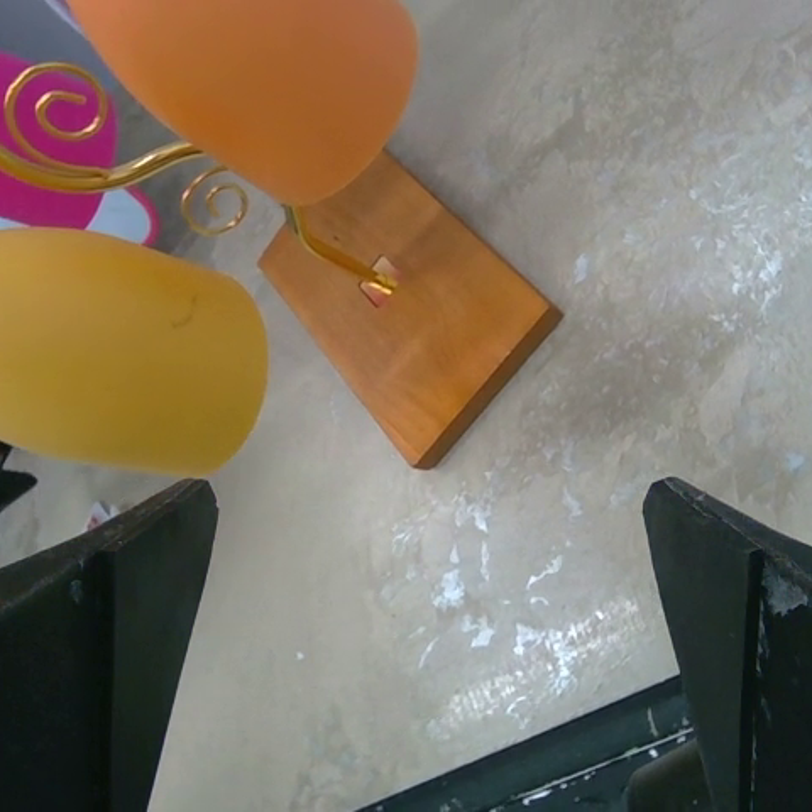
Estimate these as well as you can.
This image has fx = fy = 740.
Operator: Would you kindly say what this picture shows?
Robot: It shows what looks like a decorative light fixture with orange and yellow shades, gold-coloured metal arms and a wooden base, seen between two dark gripper fingers.
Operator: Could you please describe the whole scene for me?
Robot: An orange and a yellow shade-like object, along with curled gold-coloured metal arms and a flat wooden piece, appear over a worn grey surface. Something bright pink and white is partly visible at the upper left. Dark gripper fingers reach in from the left and right sides.
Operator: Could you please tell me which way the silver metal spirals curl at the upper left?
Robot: The spirals are gold-coloured, not silver.
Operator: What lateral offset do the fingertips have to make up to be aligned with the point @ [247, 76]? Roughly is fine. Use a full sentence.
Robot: The left-right offset of the point @ [247, 76] with respect to the end effector is 5 cm left.
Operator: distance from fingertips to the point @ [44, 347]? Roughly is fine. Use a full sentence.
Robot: The straight-line distance between the gripper tips and the point @ [44, 347] is 13 cm.
